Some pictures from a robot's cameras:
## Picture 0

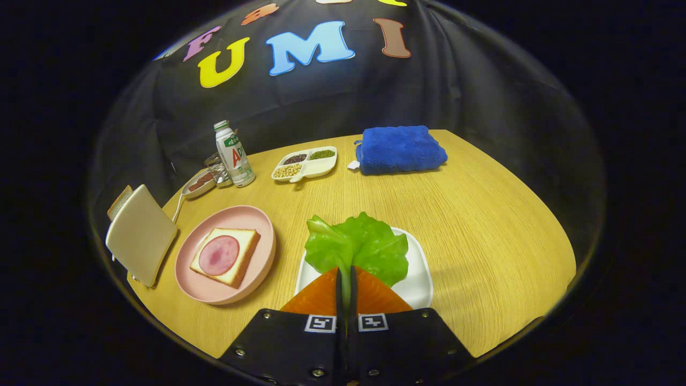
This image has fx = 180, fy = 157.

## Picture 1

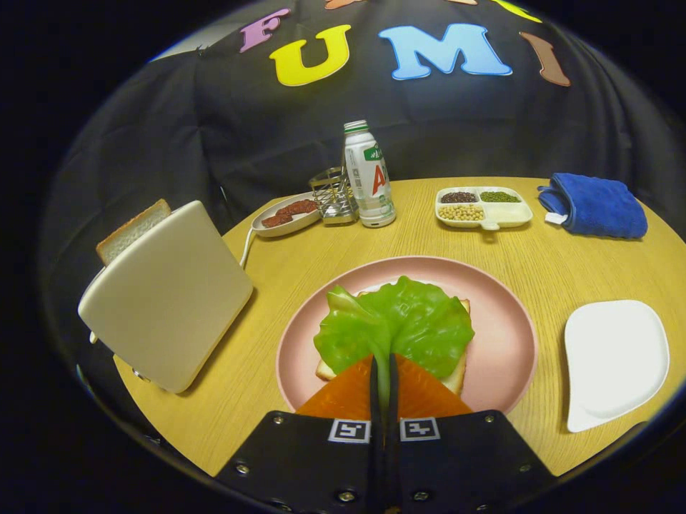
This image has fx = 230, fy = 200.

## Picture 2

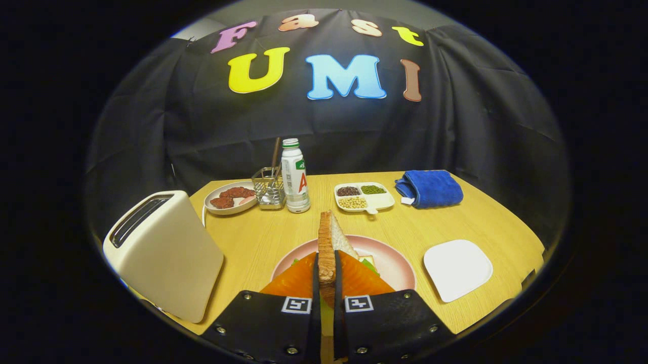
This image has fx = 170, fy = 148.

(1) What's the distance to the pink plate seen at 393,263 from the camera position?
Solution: 9.1 in
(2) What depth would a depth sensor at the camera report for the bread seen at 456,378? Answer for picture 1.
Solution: 4.9 in
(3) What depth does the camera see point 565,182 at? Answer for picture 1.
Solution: 9.3 in
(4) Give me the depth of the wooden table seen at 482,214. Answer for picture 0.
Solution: 8.9 in
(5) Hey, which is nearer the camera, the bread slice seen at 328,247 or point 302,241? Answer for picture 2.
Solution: The bread slice seen at 328,247
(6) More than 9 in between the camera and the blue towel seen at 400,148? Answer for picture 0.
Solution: Yep
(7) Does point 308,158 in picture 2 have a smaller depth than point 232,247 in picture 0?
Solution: Nope
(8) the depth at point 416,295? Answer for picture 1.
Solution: 6.7 in
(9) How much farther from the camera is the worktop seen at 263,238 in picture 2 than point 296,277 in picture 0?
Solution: 5.2 in
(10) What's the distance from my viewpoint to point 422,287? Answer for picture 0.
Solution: 5.7 in
